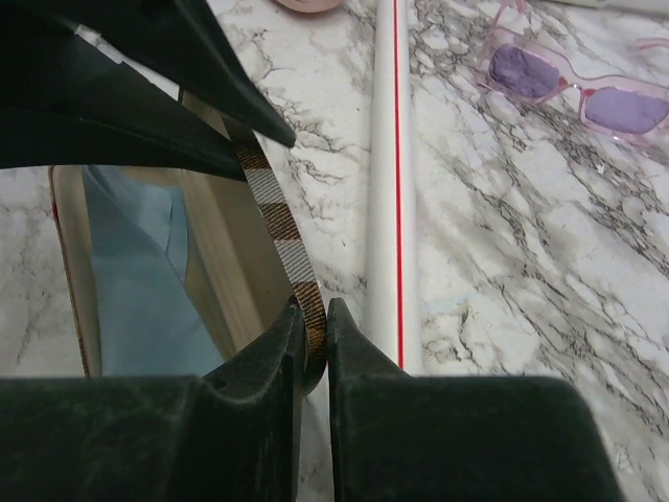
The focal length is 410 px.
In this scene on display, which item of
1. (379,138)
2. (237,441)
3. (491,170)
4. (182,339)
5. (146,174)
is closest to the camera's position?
(237,441)

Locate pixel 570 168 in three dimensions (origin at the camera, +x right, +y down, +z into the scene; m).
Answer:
(0.161, -0.059, 0.282)

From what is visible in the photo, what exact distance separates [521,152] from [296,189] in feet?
0.53

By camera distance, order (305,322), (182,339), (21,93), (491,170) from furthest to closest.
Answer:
(491,170), (182,339), (305,322), (21,93)

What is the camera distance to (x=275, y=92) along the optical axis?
0.29m

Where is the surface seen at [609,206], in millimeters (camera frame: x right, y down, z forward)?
(179, -31, 266)

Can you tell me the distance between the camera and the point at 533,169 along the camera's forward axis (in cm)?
27.7

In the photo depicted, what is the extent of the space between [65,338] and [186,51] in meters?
0.15

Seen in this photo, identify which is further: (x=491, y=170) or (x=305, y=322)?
(x=491, y=170)

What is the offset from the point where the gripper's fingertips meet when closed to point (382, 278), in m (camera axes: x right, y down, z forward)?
(0.026, -0.008, 0.039)

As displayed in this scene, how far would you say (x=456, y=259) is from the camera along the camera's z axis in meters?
0.23

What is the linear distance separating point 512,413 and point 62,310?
215 mm

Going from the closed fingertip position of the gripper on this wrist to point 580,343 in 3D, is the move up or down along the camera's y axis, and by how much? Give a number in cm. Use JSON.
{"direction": "down", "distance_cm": 2.7}

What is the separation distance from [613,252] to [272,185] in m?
0.21

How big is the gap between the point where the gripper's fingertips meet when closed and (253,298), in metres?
0.04

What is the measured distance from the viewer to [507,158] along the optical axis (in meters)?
0.28

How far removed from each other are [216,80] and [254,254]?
0.218 feet

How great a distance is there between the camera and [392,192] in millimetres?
214

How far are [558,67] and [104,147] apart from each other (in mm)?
297

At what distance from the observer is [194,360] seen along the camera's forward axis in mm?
173

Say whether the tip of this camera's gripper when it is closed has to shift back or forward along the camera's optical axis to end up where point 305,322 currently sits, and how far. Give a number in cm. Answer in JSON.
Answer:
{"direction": "back", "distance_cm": 2.6}

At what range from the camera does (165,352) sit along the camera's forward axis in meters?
0.17

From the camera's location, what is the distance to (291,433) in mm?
88

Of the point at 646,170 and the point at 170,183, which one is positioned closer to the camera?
the point at 170,183

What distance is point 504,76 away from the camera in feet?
1.10

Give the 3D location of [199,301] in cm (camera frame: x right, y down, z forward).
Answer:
(-6.4, 2.2, 18.9)
